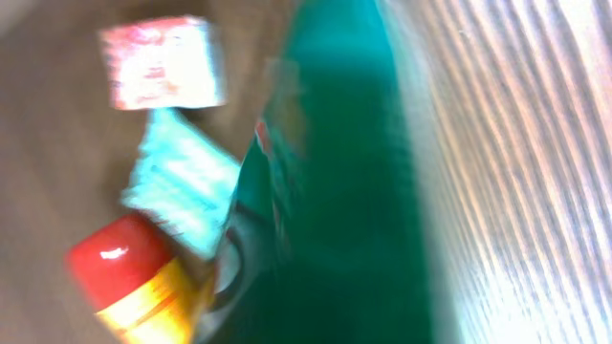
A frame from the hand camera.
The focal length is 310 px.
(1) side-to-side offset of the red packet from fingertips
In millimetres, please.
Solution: left: 95
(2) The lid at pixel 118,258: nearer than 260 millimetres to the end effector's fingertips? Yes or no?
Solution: Yes.
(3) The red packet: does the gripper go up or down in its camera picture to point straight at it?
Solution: up
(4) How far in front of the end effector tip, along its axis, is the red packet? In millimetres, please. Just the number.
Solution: 146
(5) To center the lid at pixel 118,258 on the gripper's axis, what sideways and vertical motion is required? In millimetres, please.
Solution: left: 128 / down: 72
